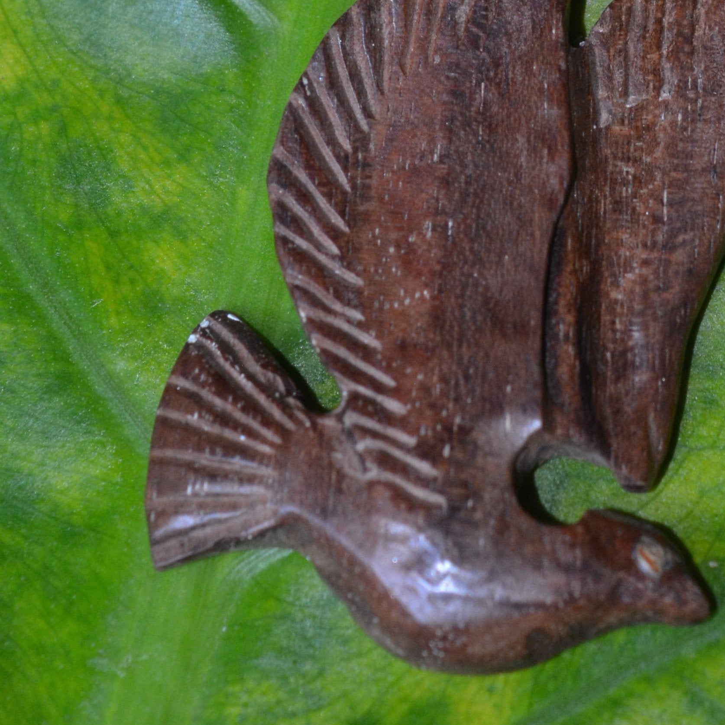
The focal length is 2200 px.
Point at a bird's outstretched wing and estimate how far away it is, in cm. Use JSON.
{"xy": [435, 202], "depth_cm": 13.0}
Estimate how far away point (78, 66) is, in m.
0.143
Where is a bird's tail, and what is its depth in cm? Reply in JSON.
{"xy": [220, 444], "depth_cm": 12.7}
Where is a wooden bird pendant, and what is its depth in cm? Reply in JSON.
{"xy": [484, 291], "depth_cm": 12.8}
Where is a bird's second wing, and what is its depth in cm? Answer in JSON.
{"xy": [661, 183], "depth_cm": 13.2}
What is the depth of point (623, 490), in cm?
13.0
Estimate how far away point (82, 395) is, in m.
0.137
